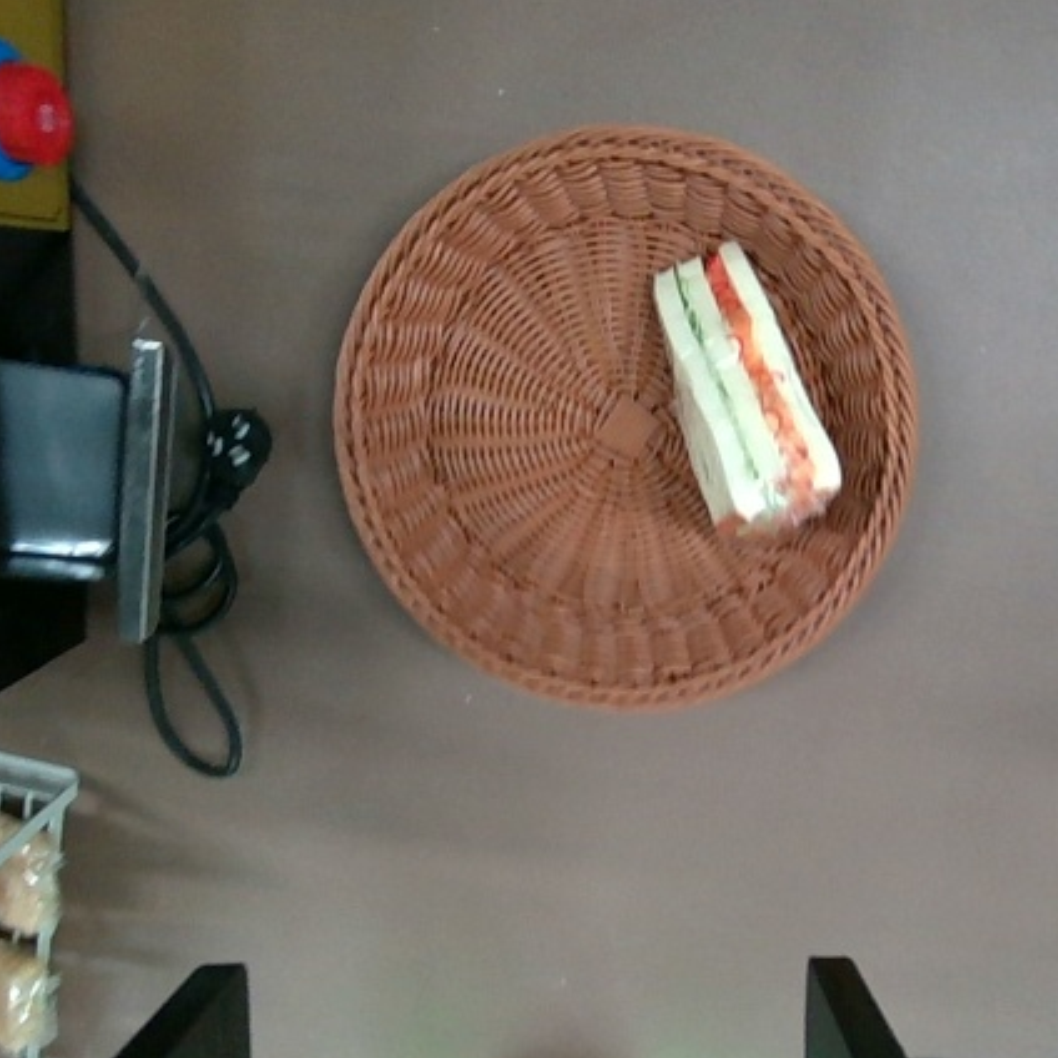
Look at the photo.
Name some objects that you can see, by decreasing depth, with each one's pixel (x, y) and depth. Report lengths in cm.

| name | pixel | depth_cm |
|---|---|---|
| round wicker basket | [510, 462] | 52.2 |
| wrapped sandwich | [759, 452] | 42.9 |

